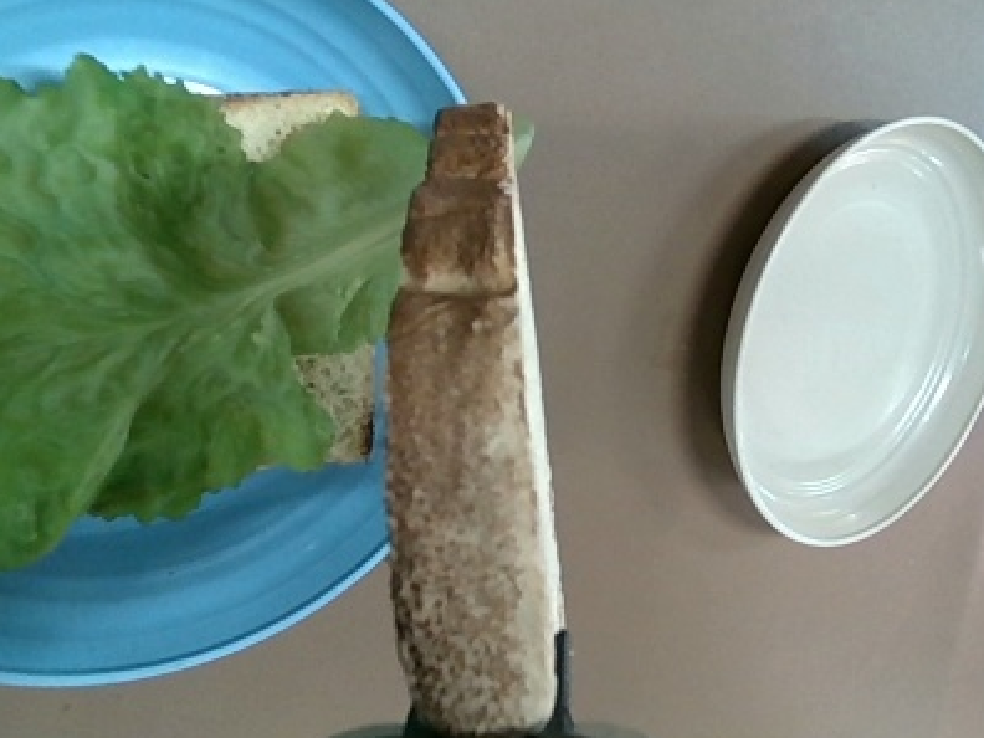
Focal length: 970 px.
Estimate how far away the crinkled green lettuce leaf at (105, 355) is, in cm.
23.3
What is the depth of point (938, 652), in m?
0.598
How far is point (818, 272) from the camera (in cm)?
42.5
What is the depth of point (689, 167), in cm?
37.1
